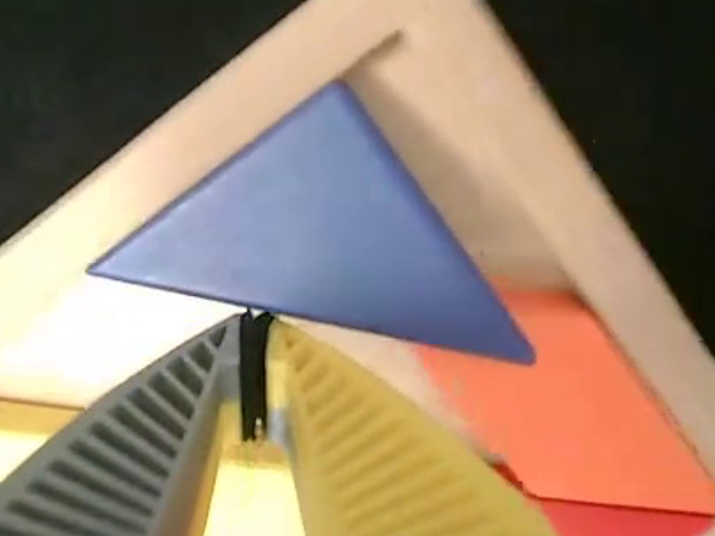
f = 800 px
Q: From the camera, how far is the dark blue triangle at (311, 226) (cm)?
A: roughly 11 cm
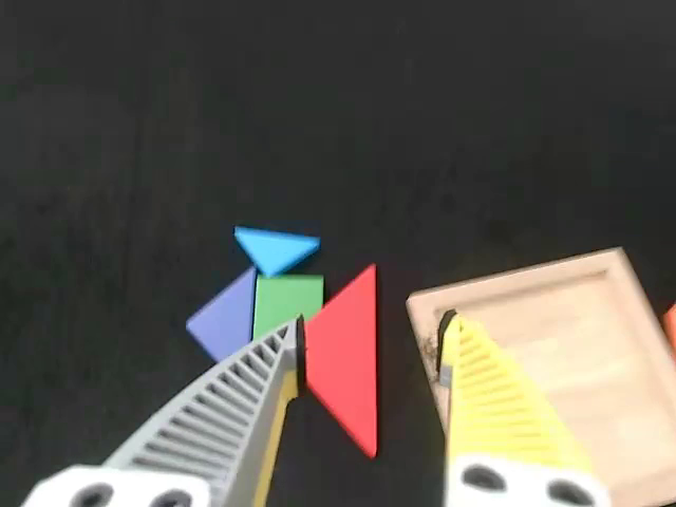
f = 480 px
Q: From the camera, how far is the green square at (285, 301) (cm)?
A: roughly 25 cm
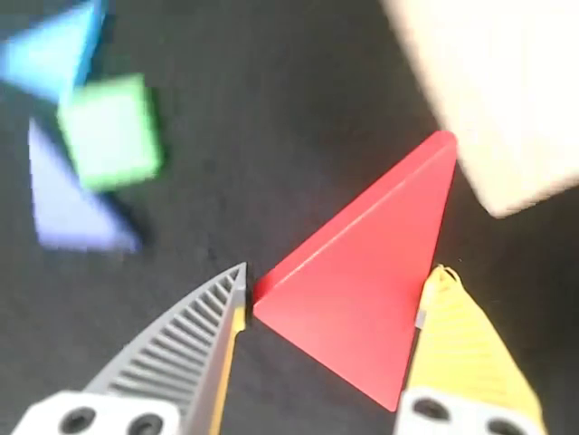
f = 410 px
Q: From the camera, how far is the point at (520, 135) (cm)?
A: roughly 16 cm
